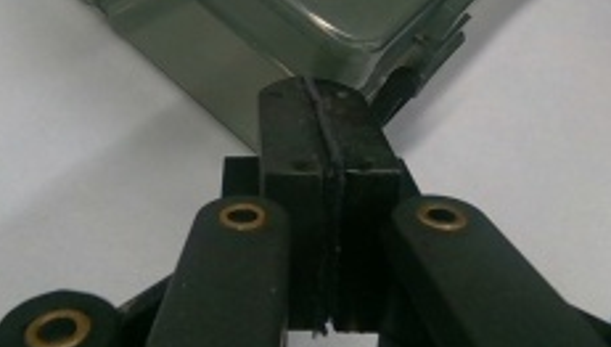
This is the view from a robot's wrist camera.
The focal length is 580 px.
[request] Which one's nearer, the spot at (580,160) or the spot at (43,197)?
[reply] the spot at (43,197)
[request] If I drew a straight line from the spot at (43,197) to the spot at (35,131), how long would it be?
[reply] approx. 1.6 centimetres
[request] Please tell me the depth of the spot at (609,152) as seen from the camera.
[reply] approx. 18.3 centimetres
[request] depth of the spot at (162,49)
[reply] approx. 13.1 centimetres
